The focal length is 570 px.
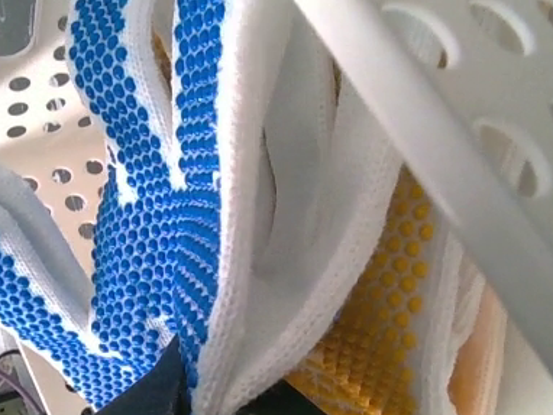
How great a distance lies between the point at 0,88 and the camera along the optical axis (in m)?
0.213

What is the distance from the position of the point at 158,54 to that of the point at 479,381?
107 millimetres

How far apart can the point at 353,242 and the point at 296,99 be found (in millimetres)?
25

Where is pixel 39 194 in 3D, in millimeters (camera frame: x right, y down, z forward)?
(-103, -6, 241)

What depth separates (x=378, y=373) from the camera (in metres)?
0.118

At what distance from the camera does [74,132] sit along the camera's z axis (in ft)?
0.800

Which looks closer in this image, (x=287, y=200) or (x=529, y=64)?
(x=529, y=64)

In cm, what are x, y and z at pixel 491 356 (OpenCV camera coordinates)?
(5.0, 3.5, 13.5)

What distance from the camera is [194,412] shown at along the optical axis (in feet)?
0.277

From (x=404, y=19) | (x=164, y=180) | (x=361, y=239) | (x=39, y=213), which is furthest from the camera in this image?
(x=39, y=213)

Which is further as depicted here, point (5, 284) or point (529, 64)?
point (5, 284)

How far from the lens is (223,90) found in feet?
0.295

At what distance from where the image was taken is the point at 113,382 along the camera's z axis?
6.00 inches

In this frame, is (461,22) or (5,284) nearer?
(461,22)

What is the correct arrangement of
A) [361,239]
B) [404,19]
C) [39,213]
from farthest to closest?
[39,213], [361,239], [404,19]

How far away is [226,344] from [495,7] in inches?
2.32

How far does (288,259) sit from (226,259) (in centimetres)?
1.3

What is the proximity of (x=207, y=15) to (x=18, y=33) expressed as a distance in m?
0.119

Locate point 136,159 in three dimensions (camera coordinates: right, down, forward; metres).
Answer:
(-0.034, -0.012, 0.139)

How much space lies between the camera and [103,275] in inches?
6.09

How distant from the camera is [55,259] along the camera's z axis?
15.7cm

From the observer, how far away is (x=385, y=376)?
0.386 ft

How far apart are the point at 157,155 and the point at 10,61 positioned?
0.354ft
